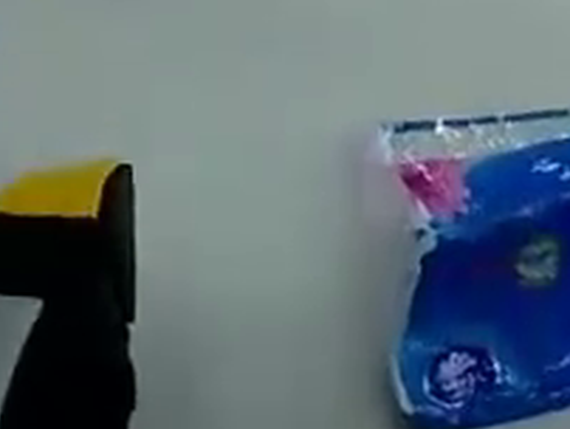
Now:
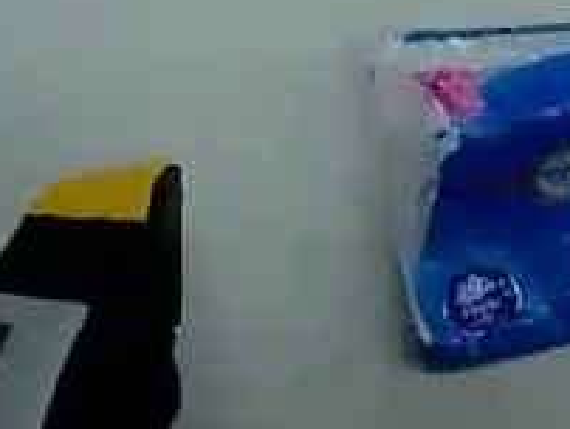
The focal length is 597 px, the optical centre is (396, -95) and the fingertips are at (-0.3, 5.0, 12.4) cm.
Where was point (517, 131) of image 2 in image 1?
[493, 228]
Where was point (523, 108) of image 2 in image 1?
[505, 199]
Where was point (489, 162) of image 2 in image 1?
[469, 253]
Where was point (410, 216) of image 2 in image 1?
[393, 303]
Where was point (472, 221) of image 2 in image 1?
[454, 305]
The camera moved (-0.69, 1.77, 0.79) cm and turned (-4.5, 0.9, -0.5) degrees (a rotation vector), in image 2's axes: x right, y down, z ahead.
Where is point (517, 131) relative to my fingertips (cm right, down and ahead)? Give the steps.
Match in image 1: (493, 228)
Lens distortion: too large to triangulate
Estimated depth ≈ 13.4 cm
Right of the camera ≈ 2.9 cm
Down from the camera ≈ 5.4 cm
Offset = (right, down, depth) - fingertips = (2.9, 5.4, 13.4) - (-0.3, 5.0, 12.4) = (3.2, 0.4, 1.0) cm
If I closed now, would that point be between the fingertips? maybe
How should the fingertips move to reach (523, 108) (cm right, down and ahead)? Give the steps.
Match in image 1: (505, 199)
Lens distortion: too large to triangulate
Estimated depth ≈ 17.5 cm
Right of the camera ≈ 4.0 cm
Down from the camera ≈ 6.3 cm
Offset = (right, down, depth) - fingertips = (4.0, 6.3, 17.5) - (-0.3, 5.0, 12.4) = (4.3, 1.3, 5.1) cm
If I closed now, would that point be between the fingertips? no
